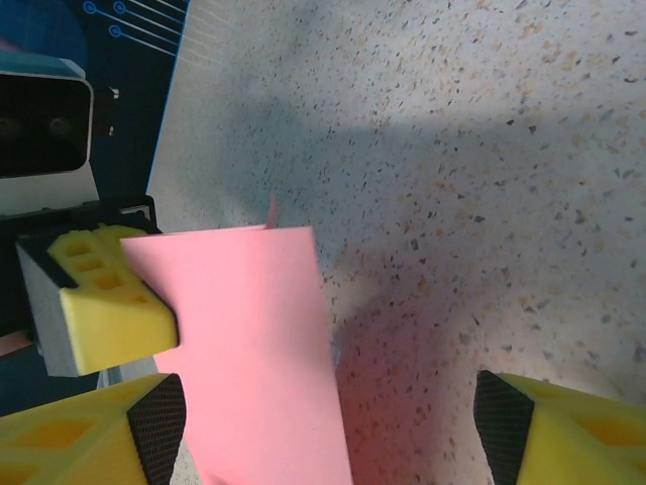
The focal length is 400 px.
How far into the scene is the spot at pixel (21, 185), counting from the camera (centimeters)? Roughly 16.8 cm.
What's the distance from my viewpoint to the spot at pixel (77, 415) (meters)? Roughly 0.070 m.
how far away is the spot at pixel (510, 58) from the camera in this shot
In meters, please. Roughly 0.129 m.
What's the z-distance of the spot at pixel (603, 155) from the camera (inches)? Roughly 4.0 in.
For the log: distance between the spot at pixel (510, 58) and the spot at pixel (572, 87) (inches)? Roughly 1.0 in.
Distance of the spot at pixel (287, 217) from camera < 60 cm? Yes.
